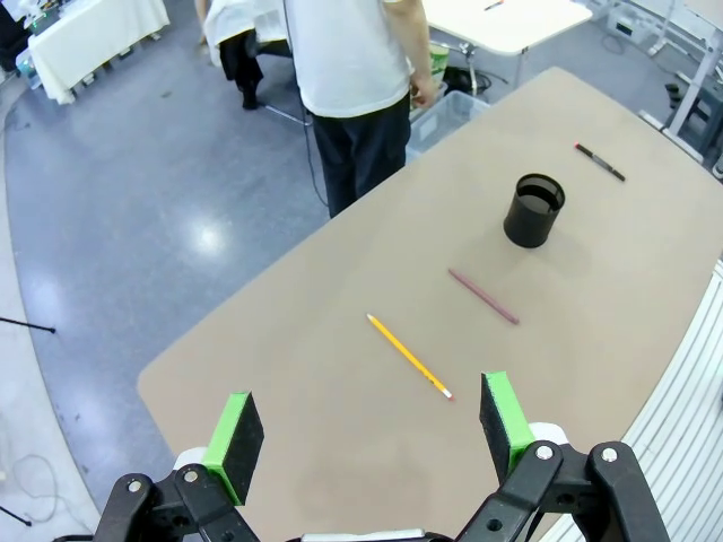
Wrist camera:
Input: Please tell me whether pixel (x=257, y=86) or pixel (x=577, y=391) is farther from the camera. Reply in plain English.
Output: In terms of distance to the camera, between pixel (x=257, y=86) and pixel (x=577, y=391) the larger belongs to pixel (x=257, y=86).
Input: Which is farther away in this picture, pixel (x=327, y=483) or pixel (x=409, y=200)? Reply in plain English.
Output: Checking pixel (x=327, y=483) against pixel (x=409, y=200), the farther from the camera turns out to be pixel (x=409, y=200).
Input: Estimate the true distance between pixel (x=176, y=326) and pixel (x=327, y=483). (Unit: millimetres) Reply in plain English.
Output: Pixel (x=176, y=326) and pixel (x=327, y=483) are 1426mm apart.
Input: Please tell me whether pixel (x=703, y=404) or pixel (x=176, y=326) is farther from the camera. Reply in plain English.
Output: As for pixel (x=703, y=404) and pixel (x=176, y=326), the farther away is pixel (x=176, y=326).
